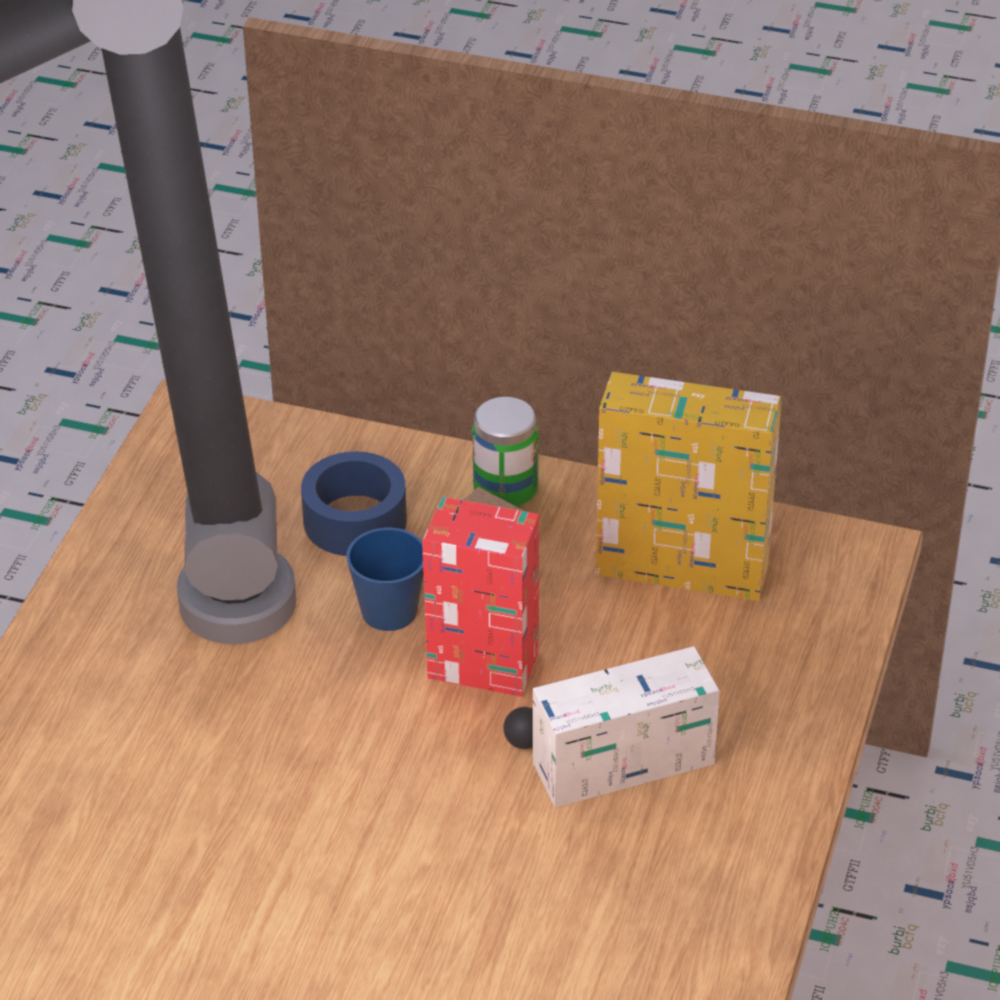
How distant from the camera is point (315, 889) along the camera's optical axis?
2466 millimetres

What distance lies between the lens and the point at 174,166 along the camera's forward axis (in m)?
2.338

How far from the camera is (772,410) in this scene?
8.558 ft

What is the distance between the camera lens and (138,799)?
254.6 cm

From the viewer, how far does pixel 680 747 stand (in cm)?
254.0

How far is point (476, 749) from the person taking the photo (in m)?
2.589

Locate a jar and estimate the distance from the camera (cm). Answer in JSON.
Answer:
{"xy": [506, 450], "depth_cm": 277.7}

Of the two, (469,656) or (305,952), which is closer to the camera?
(305,952)

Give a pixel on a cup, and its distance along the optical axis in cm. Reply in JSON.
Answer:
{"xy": [387, 576], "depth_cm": 273.0}

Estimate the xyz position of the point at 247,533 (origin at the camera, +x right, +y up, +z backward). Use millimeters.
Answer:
(-238, -32, -2610)

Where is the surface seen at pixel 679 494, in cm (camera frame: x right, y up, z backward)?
(17.2, 0.5, -266.2)

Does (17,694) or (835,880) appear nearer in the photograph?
(17,694)

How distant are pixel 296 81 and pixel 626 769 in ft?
3.136

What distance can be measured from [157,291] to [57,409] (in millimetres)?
1586

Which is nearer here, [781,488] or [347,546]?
[347,546]

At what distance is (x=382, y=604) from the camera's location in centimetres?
267.1

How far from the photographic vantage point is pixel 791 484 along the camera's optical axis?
3.244 meters

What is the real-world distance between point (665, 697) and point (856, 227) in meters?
0.709

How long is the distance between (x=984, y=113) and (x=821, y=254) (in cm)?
160.9
